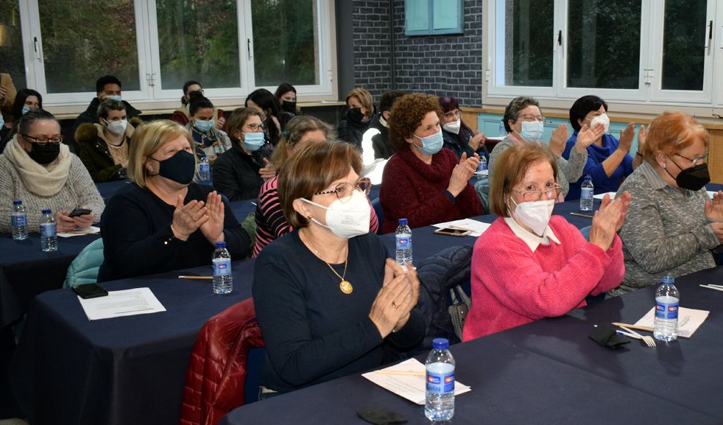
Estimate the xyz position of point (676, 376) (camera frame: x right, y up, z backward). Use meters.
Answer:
(0.77, -0.40, -1.89)

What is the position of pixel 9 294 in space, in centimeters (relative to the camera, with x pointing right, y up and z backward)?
(-148, -34, -337)

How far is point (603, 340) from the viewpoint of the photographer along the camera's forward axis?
2088mm

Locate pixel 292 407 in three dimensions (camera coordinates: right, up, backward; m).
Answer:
(-0.15, -0.43, -1.74)

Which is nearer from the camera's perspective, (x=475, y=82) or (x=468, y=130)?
(x=468, y=130)

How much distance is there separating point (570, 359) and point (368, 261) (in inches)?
25.1

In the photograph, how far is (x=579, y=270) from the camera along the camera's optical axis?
228cm

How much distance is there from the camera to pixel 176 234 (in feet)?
10.1

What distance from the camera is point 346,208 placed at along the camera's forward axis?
2.20 m

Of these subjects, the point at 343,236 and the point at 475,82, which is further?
the point at 475,82

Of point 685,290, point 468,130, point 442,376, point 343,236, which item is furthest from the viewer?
point 468,130

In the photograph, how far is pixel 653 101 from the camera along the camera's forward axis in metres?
7.85

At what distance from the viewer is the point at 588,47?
865 cm

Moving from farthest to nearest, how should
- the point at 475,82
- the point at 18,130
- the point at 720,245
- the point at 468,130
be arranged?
the point at 475,82, the point at 468,130, the point at 18,130, the point at 720,245

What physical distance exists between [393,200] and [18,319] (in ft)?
6.23

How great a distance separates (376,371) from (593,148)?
3.72m

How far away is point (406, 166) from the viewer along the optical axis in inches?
170

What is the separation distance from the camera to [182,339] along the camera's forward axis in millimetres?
2410

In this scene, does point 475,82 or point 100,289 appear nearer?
point 100,289

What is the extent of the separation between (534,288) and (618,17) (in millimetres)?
6754

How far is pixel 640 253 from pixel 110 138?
517 cm

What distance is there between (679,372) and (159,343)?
57.4 inches

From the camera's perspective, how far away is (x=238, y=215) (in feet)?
14.9
